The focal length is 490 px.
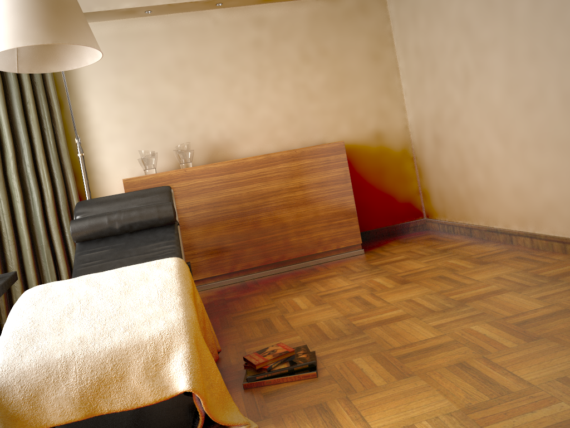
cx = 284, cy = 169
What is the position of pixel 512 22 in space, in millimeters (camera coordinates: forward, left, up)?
(2940, -1360, 882)

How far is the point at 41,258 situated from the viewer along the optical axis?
11.0ft

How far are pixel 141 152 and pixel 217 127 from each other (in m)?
0.71

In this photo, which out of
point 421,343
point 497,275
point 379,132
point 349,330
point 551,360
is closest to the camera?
point 551,360

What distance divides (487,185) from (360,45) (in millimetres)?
1675

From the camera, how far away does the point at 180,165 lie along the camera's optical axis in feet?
12.1

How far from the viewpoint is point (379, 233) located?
4.33 meters

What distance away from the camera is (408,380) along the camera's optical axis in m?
1.67

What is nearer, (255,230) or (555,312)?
(555,312)

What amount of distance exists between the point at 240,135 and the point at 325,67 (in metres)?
0.95

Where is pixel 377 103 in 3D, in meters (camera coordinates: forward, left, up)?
(4.36, -0.82, 0.59)

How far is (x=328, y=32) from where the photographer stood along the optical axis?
4288 mm

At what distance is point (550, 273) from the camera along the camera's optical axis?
2.54m

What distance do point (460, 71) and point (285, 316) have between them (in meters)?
2.15

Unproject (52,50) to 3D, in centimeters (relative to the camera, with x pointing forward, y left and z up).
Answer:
(227, 107, 55)

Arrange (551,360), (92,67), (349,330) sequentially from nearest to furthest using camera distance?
1. (551,360)
2. (349,330)
3. (92,67)

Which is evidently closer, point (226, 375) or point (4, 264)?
point (226, 375)

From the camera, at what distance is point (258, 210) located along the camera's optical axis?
367 centimetres

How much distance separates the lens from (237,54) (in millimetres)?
4113

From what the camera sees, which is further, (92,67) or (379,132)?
(379,132)

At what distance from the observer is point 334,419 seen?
151 centimetres

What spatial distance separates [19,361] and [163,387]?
425mm

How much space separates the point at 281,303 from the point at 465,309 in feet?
3.49
